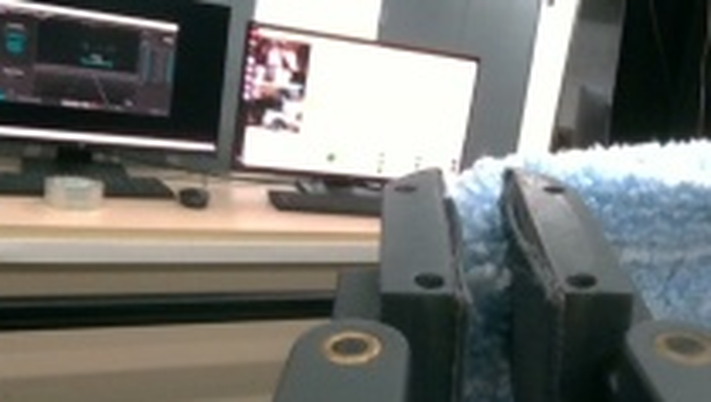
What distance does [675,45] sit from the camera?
142.8 centimetres

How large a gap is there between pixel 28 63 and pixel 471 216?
1648mm

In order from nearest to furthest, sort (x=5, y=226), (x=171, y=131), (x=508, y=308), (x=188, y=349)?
(x=508, y=308)
(x=5, y=226)
(x=188, y=349)
(x=171, y=131)

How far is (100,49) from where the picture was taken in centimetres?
162.8

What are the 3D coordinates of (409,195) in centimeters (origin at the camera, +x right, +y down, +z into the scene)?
(0.8, -0.1, 10.5)

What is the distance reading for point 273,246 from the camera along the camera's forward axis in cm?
142.8

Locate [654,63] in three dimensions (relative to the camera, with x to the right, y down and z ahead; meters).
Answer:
(0.595, -0.273, 1.425)

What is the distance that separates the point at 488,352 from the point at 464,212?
20 mm

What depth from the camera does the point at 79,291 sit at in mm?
1307

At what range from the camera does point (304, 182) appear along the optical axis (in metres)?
1.854

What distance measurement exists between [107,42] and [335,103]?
535 mm

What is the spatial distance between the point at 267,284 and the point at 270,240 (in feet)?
0.292

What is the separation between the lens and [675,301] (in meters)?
0.135

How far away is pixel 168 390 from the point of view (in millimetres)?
1463

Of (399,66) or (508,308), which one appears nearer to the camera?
(508,308)

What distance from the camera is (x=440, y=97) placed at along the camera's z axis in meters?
1.914

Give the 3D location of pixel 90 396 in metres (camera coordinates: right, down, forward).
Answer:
(-0.488, 0.362, 1.399)

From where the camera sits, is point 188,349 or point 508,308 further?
point 188,349

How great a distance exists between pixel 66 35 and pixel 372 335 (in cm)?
167.4

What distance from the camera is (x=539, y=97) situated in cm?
470.6

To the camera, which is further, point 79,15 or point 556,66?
point 556,66

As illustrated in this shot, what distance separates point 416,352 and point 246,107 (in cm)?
170.4

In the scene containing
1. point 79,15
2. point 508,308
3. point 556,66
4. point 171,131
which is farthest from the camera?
point 556,66
